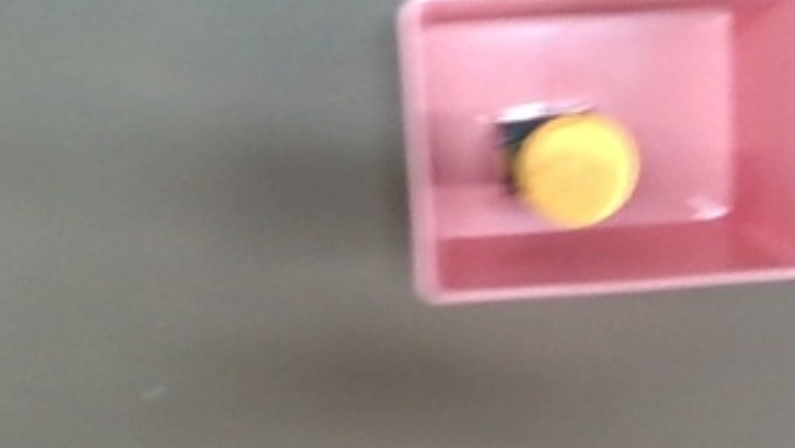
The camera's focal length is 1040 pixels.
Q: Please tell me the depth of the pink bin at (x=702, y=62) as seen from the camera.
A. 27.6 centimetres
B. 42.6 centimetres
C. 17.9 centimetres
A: B
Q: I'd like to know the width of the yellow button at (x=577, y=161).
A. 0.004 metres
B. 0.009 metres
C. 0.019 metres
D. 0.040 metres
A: D
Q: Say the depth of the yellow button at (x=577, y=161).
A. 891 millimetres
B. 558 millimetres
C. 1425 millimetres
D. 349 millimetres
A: D
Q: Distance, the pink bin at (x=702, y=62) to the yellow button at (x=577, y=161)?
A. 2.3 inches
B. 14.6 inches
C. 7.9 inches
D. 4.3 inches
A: D
